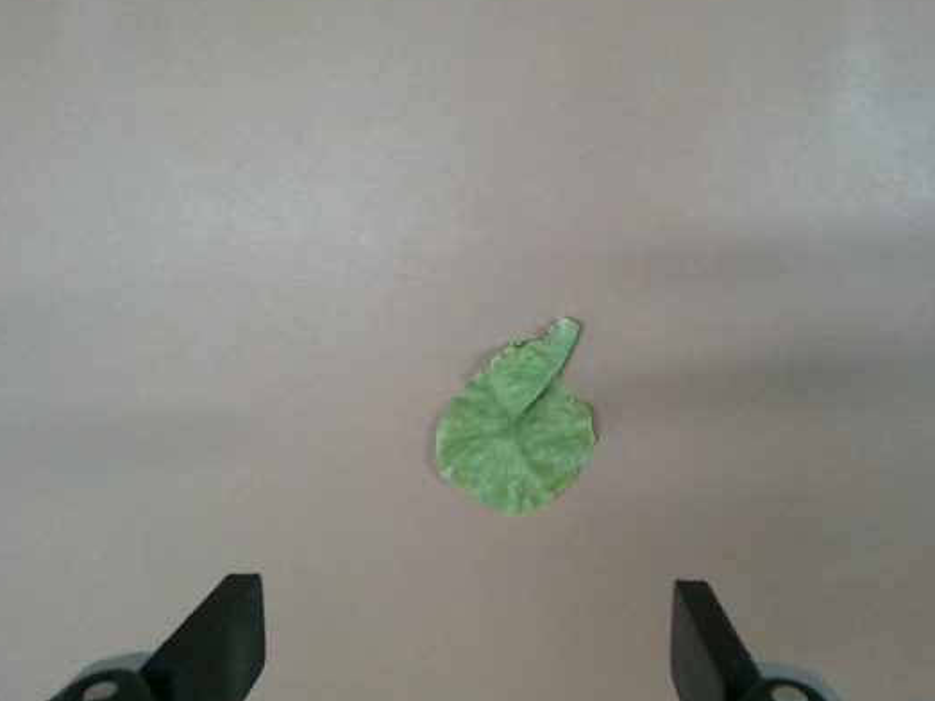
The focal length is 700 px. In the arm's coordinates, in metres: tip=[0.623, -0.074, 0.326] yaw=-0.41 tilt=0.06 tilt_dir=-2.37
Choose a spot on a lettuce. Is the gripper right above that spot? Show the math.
Lettuce: pixel (517, 444)
Spot straight below the gripper: (509, 377)
Gap right in the image ≈ 0.005 m
Gap up in the image ≈ -0.049 m
Image right, in the arm's axes = (cos(yaw), sin(yaw)) = (cos(-0.41), sin(-0.41)) = (0.917, -0.399)
Image up, in the arm's axes = (-sin(yaw), cos(yaw)) = (0.399, 0.917)
Move = gap right * image right + gap up * image up = 0.005 * (0.917, -0.399) + (-0.049) * (0.399, 0.917) = (-0.015, -0.047) m
Target = tip + move = (0.623, -0.074) + (-0.015, -0.047) = (0.608, -0.121) m
Distance to move = sqrt((-0.015)^2 + (-0.047)^2) = 0.049 m
Lined up (within 0.02 m)? 0.049 >= 0.02, so no
